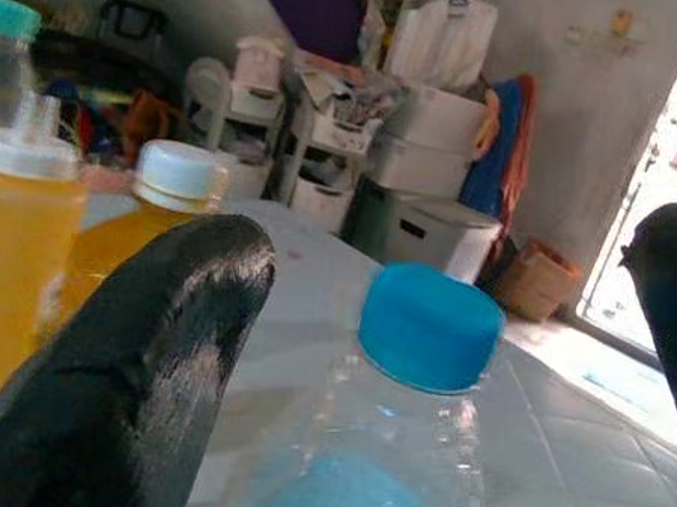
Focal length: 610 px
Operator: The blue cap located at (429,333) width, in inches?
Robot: Approx. 1.1 inches.
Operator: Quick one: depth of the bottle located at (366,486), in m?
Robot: Approx. 0.123 metres.
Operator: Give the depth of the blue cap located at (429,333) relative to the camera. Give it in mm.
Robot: Approx. 121 millimetres.
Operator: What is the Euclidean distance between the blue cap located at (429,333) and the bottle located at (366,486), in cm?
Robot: Approx. 3.4 centimetres.
